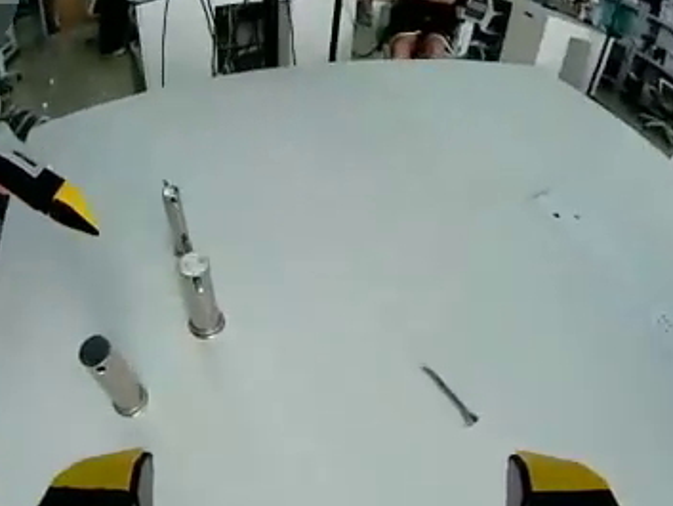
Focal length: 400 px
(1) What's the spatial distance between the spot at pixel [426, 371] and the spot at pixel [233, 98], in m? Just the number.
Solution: 0.463
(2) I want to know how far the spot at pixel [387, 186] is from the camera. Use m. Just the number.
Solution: 0.415
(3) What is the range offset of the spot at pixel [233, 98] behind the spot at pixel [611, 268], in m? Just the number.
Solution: 0.174
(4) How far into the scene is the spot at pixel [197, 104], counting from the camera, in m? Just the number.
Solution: 0.523
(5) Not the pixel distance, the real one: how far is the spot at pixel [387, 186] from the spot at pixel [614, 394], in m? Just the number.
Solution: 0.297
